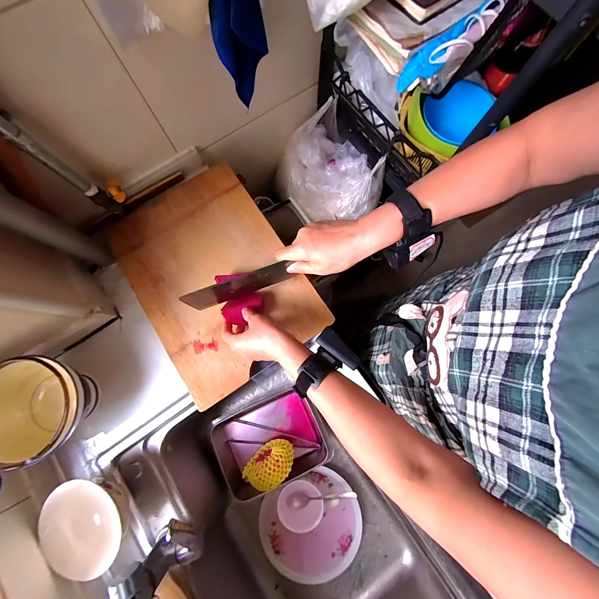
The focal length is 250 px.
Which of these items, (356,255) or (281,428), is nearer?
(356,255)

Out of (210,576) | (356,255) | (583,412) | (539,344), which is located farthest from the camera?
(210,576)

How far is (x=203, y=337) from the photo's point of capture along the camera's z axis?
50.6 centimetres

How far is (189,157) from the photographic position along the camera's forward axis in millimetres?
581

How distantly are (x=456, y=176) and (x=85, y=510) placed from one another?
754 millimetres

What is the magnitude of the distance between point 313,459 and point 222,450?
231 millimetres

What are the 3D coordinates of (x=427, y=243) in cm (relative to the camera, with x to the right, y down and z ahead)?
(18.3, -8.0, 36.3)

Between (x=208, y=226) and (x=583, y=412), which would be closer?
(x=583, y=412)

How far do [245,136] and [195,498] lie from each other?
860mm

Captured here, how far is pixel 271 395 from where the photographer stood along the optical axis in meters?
0.656

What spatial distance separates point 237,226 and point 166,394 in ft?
1.231

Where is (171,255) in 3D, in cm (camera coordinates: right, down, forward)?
(-27.1, -9.3, 53.8)

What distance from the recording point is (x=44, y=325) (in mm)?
462

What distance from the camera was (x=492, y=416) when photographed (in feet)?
0.639

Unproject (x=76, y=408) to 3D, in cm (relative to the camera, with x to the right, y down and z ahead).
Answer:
(-37.8, 18.5, 43.0)

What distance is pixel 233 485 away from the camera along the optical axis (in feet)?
1.996

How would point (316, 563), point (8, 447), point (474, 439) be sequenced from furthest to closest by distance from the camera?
point (316, 563) > point (8, 447) > point (474, 439)

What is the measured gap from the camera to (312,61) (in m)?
0.591

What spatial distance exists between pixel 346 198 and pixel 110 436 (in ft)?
2.360

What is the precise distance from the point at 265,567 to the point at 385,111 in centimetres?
107.9

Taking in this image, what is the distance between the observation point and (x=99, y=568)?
39.8cm

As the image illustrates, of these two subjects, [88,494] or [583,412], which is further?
[88,494]

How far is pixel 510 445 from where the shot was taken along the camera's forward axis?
178 millimetres
